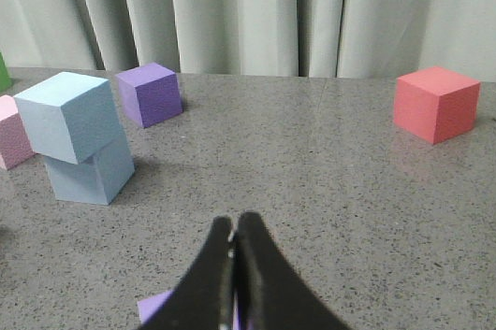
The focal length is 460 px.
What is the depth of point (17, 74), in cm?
80.9
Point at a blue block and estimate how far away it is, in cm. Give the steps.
Position in the image: (68, 115)
Endpoints: (27, 133), (113, 102)
Size in pixels = √((113 - 27)² + (133 - 102)²) = 91 px
Physical size ≈ 8.2 cm
Depth = focal length × physical size / size in pixels = 460 × 8.2 / 91 = 41.5 cm
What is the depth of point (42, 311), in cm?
35.4
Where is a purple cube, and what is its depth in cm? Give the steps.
Position in the image: (150, 93)
Endpoints: (143, 66), (157, 122)
Size in pixels = √((157 - 143)² + (122 - 66)²) = 58 px
Physical size ≈ 7.8 cm
Depth = focal length × physical size / size in pixels = 460 × 7.8 / 58 = 61.9 cm
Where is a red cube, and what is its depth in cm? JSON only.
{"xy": [435, 97], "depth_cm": 48.5}
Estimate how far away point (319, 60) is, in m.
0.686
